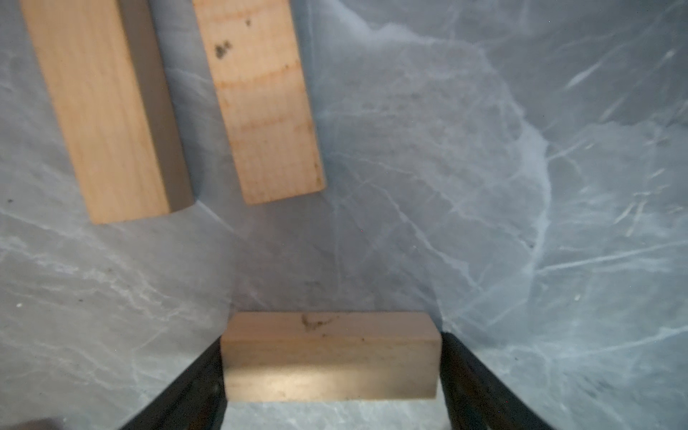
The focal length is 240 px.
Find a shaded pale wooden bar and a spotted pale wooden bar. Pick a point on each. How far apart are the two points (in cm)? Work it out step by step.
Shaded pale wooden bar: pixel (108, 111), depth ≈ 6.6 cm
Spotted pale wooden bar: pixel (264, 104), depth ≈ 6.6 cm
Offset across the image ≈ 4.3 cm
Depth offset = 6.6 - 6.6 = 0.0 cm
Distance = √(offset across the image² + depth offset²) = √(4.3² + 0.0²) = 4.3 cm
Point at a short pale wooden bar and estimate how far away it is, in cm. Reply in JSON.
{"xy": [329, 329], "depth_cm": 8.5}
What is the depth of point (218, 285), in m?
0.093
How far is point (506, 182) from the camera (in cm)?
8.6
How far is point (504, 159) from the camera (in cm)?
8.4
